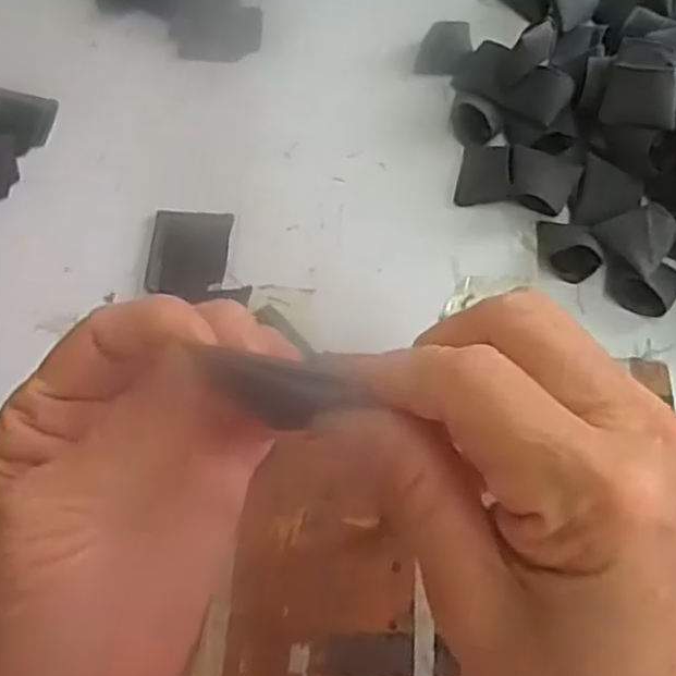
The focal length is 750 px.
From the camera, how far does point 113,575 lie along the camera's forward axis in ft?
0.66

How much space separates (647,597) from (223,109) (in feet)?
1.41

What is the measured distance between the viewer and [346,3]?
52.6cm

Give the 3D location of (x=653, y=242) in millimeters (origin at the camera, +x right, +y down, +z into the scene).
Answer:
(180, -54, 412)

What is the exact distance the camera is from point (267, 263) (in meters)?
0.46

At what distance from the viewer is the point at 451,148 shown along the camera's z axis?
0.48m

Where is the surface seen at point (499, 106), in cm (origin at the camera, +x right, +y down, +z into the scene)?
(10.6, -15.3, 47.4)

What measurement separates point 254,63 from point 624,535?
450mm

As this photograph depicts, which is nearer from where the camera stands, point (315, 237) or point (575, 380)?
point (575, 380)

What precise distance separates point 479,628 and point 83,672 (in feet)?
0.32

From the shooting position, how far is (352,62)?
0.51m

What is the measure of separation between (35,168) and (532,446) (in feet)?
1.45

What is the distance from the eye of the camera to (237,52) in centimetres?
51.5

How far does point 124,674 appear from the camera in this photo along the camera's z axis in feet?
0.69

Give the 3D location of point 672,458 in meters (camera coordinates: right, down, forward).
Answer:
(0.068, 0.024, 0.155)

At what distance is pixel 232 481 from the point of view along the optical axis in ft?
0.76

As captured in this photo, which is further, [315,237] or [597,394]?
[315,237]

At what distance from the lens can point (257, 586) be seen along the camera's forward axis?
0.40m

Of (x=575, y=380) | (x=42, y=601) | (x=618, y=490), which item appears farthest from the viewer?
(x=42, y=601)

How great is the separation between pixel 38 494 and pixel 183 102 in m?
0.37

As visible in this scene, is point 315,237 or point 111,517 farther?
point 315,237

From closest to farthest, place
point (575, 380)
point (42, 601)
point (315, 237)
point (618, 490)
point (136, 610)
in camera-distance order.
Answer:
point (618, 490), point (575, 380), point (42, 601), point (136, 610), point (315, 237)

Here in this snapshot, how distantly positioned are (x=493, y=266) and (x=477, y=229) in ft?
0.09
